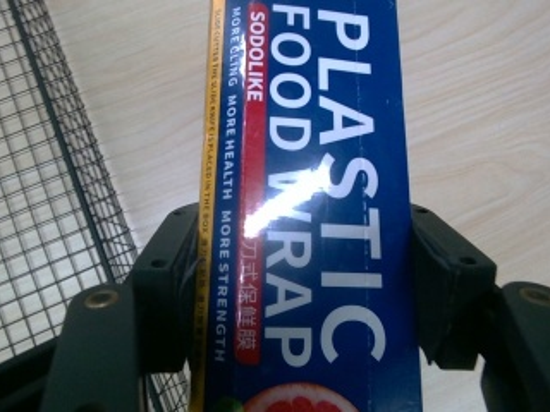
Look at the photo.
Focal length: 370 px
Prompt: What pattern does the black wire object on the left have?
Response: A square grid

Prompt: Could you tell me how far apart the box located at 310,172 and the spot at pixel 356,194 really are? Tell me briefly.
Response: Roughly 12 millimeters in a straight line.

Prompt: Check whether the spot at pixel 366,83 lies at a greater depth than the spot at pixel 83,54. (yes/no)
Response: no

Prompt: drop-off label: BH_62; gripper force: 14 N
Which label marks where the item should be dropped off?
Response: The drop-off label is BH_62.

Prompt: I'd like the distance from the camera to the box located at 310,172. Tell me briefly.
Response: Approximately 89 millimeters.

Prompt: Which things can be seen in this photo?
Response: Food wrap box, black wire mesh, gripper fingers, light wooden surface

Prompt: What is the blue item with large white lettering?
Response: A box of plastic food wrap

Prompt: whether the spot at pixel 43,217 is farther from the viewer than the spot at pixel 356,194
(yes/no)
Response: yes

